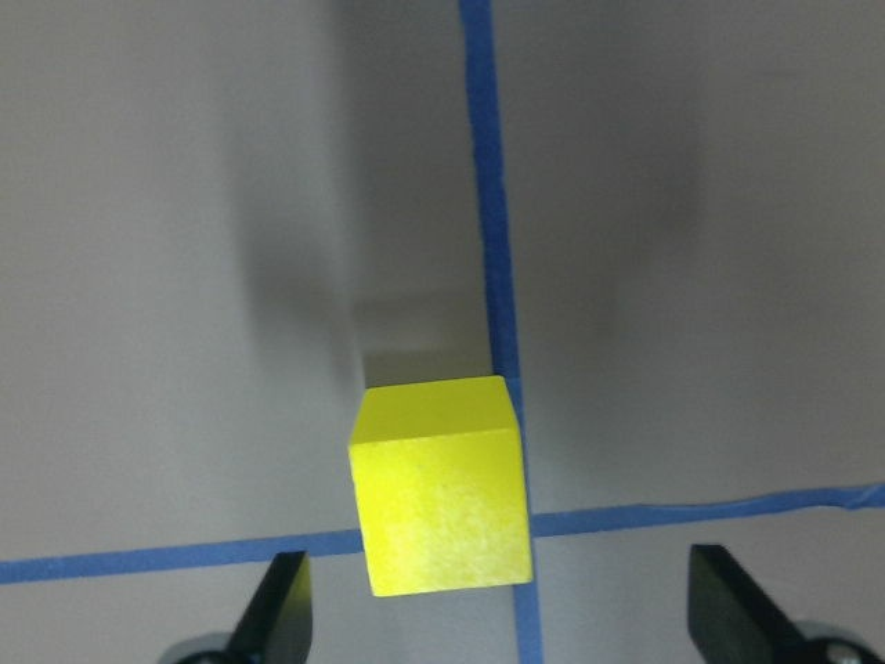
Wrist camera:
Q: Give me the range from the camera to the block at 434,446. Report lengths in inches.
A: Depth: 7.2 in.
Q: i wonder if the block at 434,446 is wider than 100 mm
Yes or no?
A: No
